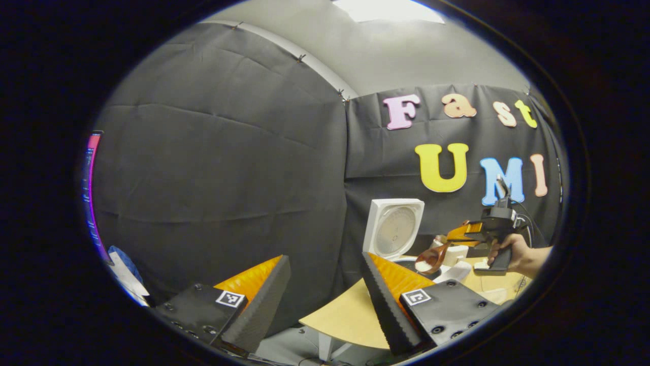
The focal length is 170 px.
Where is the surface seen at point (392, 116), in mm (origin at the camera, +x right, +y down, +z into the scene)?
(509, -592, 1064)

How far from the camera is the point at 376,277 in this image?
97 millimetres

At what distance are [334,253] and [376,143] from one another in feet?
3.171

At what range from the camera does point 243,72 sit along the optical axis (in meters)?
0.480

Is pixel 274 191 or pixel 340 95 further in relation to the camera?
pixel 340 95

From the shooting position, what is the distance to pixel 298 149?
84.5cm

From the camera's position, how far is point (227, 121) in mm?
475

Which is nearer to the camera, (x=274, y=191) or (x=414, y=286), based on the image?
(x=414, y=286)

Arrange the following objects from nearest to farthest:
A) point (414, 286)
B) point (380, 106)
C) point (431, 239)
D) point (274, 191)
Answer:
point (414, 286) < point (274, 191) < point (431, 239) < point (380, 106)

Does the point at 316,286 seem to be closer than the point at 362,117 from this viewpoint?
Yes

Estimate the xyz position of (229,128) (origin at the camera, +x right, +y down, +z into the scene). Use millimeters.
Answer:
(-356, -237, 489)

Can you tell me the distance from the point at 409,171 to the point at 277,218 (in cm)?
83.9

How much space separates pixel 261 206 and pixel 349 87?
10.600ft

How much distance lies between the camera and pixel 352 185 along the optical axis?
3.883ft

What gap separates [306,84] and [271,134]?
1.878ft

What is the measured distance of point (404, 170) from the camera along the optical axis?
963 mm

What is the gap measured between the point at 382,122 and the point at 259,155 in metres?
0.954

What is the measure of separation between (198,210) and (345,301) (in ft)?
1.966

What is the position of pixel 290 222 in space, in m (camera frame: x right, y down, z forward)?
(-0.179, 0.212, 0.774)

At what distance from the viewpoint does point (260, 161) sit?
2.055 feet

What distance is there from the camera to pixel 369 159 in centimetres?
113.7

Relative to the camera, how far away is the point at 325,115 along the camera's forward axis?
1095mm

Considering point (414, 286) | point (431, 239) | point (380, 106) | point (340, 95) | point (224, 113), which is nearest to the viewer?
point (414, 286)
